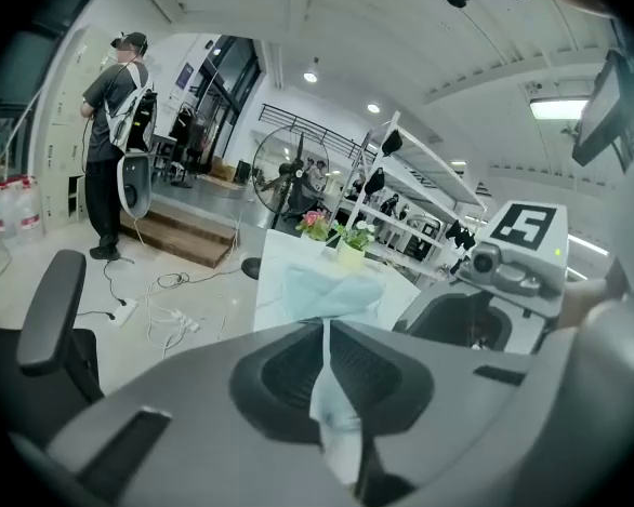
Prompt: Which is more close to camera, the spot at column 307, row 117 or the spot at column 227, row 212?
Response: The spot at column 227, row 212.

Prompt: Distance of the spot at column 417, row 216 from camera < 3.1m?
Response: Yes.

Prompt: Tell me how far into the scene the spot at column 404, row 248 sits, measured from the camera.
Response: Approx. 4.56m.

Prompt: Does the spot at column 342, row 168 appear closer to the camera than the spot at column 238, row 352 in this picture?
Response: No.

Prompt: How far into the scene is the spot at column 173, row 261, counting from the camera?
Response: Approx. 1.21m.

